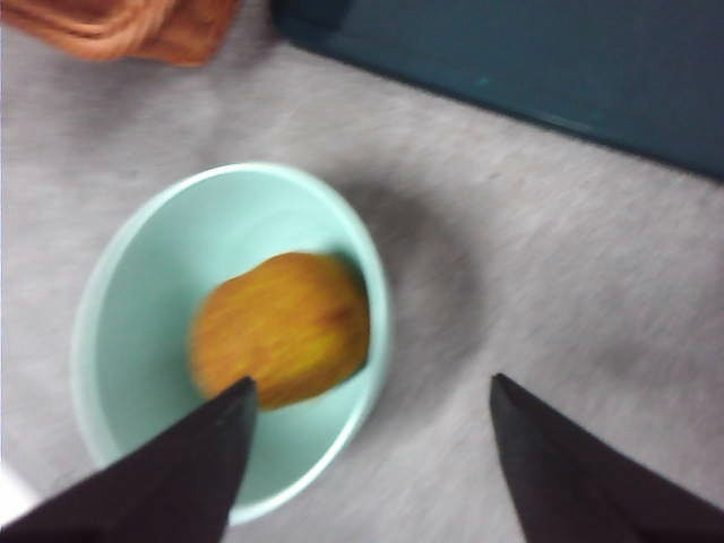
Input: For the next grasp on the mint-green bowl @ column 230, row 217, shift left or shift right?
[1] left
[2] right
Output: 1
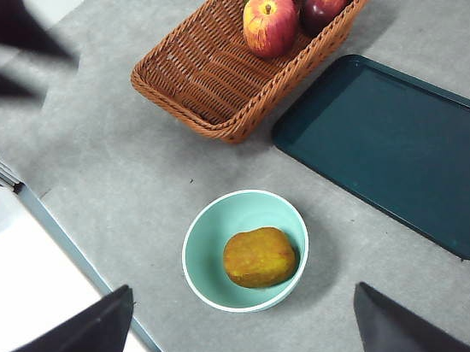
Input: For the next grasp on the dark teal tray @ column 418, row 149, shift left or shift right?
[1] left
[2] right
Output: 2
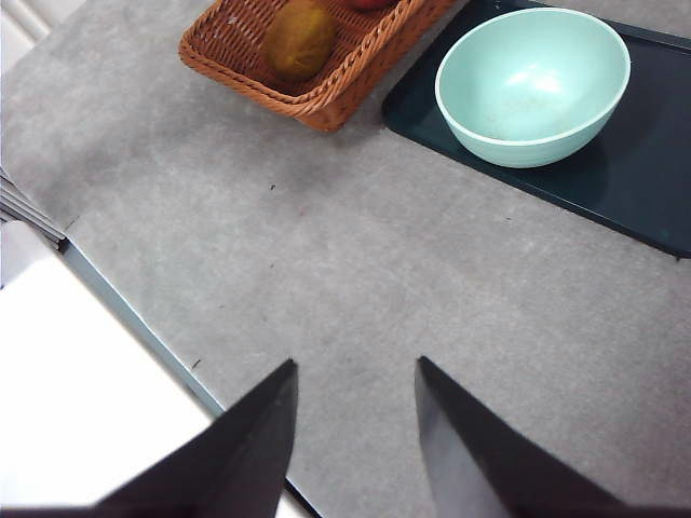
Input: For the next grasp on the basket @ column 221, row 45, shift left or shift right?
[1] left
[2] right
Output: 1
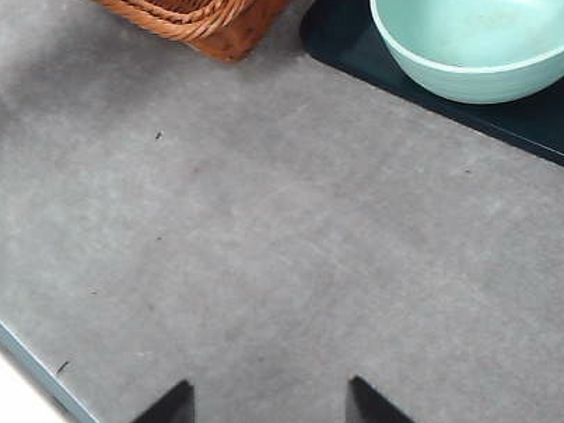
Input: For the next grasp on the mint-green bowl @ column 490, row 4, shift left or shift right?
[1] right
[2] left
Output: 1
